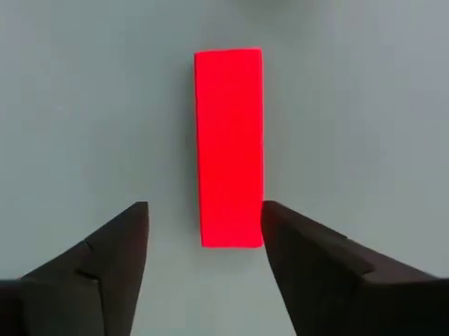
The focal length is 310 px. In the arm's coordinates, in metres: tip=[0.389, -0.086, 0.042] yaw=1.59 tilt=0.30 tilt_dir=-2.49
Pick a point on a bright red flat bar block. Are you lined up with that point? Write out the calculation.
Bright red flat bar block: at (229, 147)
Where the gripper would land: (219, 195)
Offset right in the image: about 0.004 m
Offset up in the image: about 0.023 m
Image right, in the arm's axes = (cos(yaw), sin(yaw)) = (cos(1.59), sin(1.59)) = (-0.019, 1.000)
Image up, in the arm's axes = (-sin(yaw), cos(yaw)) = (-1.000, -0.019)
Move = offset right * image right + offset up * image up = 0.004 * (-0.019, 1.000) + 0.023 * (-1.000, -0.019) = (-0.023, 0.004) m
Goal = tip + move = (0.389, -0.086) + (-0.023, 0.004) = (0.366, -0.082) m
Length of the move = sqrt((-0.023)^2 + 0.004^2) = 0.023 m
Lined up (within 0.02 m)? 0.023 >= 0.02, so no
